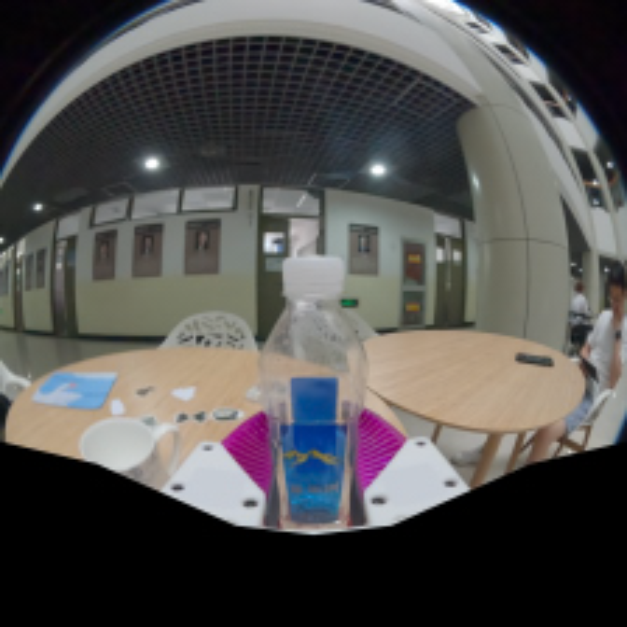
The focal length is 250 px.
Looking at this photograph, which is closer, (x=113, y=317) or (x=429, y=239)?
(x=113, y=317)

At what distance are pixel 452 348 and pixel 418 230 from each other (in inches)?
169.17

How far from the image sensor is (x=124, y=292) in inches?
127.71

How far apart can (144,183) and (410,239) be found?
4.791 m

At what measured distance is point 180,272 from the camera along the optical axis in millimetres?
3500

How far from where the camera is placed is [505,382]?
0.457m

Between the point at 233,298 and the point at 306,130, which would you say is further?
the point at 233,298

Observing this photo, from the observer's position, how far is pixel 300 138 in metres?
2.162

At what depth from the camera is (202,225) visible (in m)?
3.478

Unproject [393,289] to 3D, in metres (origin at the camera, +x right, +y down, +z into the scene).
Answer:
(1.492, -0.431, 4.441)

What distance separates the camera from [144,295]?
3.366 meters

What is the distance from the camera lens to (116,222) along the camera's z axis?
296.7 cm

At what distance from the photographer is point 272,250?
3.937 m

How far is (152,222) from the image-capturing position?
321.1cm

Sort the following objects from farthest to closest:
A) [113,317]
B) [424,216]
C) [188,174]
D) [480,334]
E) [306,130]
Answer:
[424,216] → [113,317] → [188,174] → [306,130] → [480,334]

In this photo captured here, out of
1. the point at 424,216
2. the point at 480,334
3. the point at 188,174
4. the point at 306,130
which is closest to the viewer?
the point at 480,334

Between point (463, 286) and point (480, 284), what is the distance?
3.839m

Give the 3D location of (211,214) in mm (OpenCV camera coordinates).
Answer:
(-1655, -1588, 3482)

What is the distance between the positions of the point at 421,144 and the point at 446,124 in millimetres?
522

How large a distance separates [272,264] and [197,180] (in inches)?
74.42

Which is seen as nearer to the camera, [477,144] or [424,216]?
[477,144]

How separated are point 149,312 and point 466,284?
6.387 meters

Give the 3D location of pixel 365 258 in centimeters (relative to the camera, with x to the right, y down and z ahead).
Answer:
(90.9, -95.1, 421.3)
